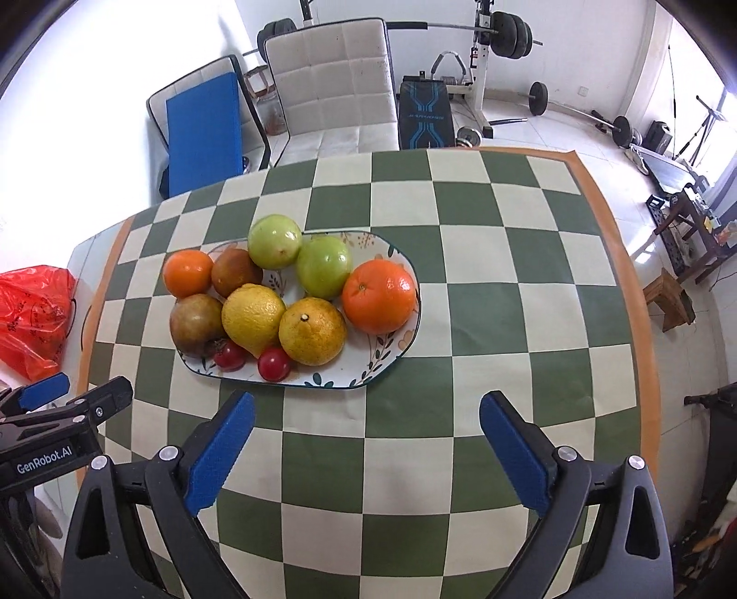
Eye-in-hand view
Input: How broad is the big orange at 377,296? Roughly is fine. Tell me briefly.
Output: 6 cm
Input: Please give distance of the big orange at 377,296 from the oval patterned plate at 367,356. Roughly is fine. Tell me briefly.
Output: Close to 6 cm.
